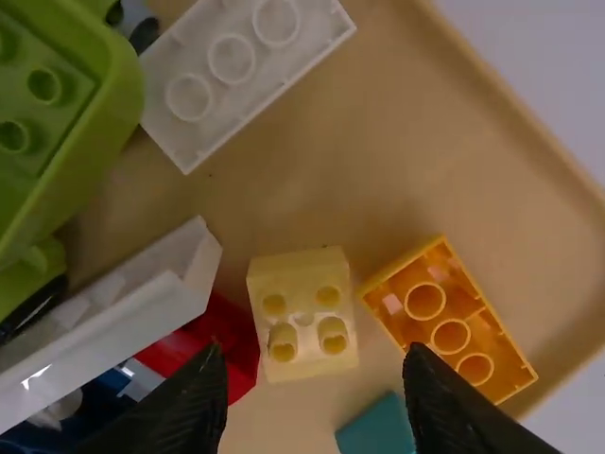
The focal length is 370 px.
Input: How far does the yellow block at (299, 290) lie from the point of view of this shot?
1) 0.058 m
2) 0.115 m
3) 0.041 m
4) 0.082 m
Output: 2
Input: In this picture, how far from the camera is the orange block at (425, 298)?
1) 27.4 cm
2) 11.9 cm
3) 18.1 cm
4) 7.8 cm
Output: 2
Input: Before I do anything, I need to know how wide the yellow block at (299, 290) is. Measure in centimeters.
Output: 3.1 cm.
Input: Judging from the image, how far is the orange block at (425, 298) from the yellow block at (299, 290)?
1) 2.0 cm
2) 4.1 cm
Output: 2
